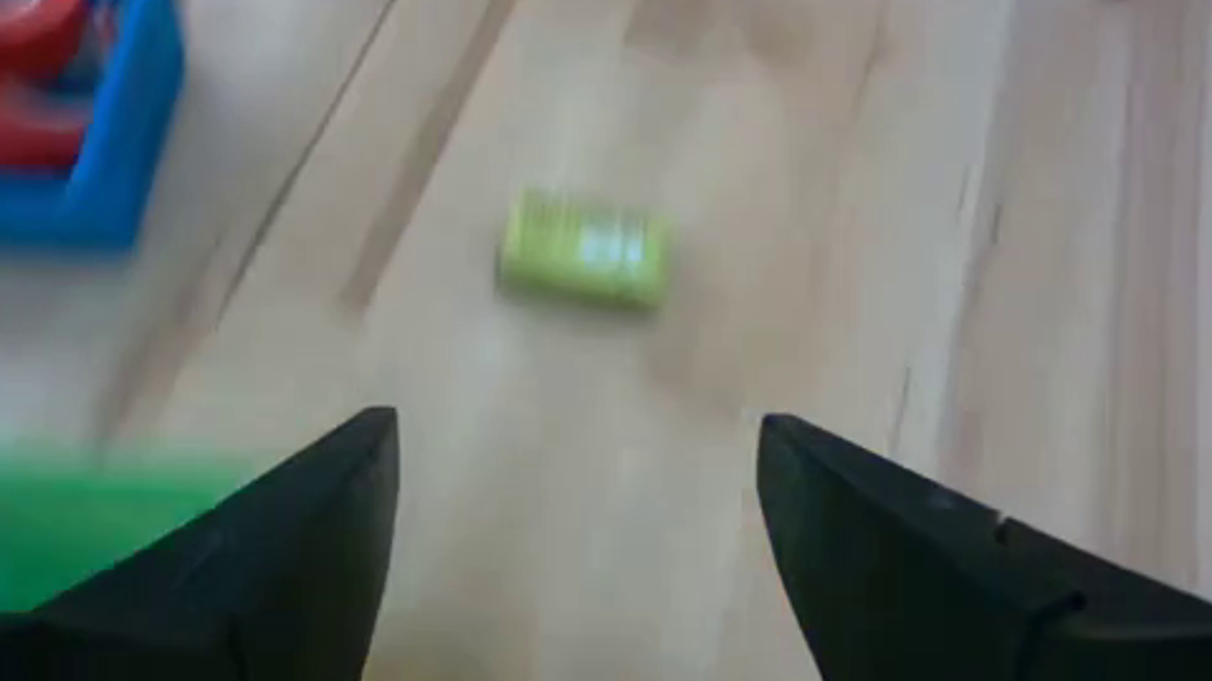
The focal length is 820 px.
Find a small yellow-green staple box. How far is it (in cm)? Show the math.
Position in the image: (583, 251)
Edges: (504, 235), (667, 268)
Apparent span = √((667 - 504)² + (268 - 235)²) = 166 px
Real span ≈ 5.1 cm
Depth = focal length × real span / apparent span = 820 × 5.1 / 166 = 25.2 cm
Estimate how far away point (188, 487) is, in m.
0.20
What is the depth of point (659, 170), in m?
0.28
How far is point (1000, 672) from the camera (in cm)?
6.1
